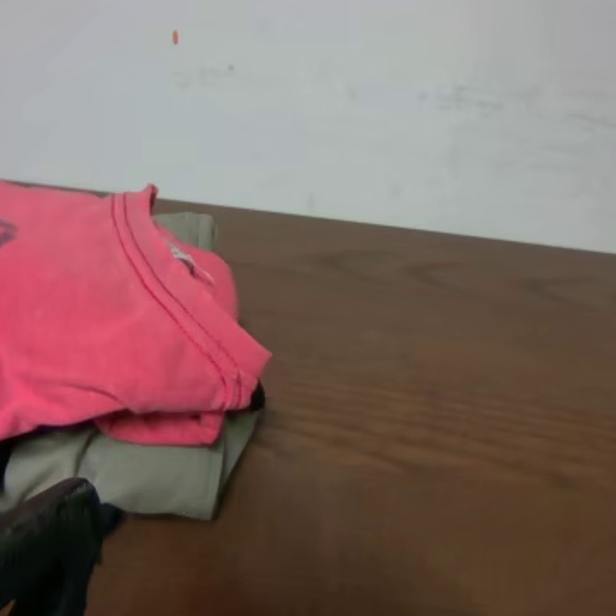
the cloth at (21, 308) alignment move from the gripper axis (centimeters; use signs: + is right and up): [-14.8, -3.2]
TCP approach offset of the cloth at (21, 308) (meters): 0.143
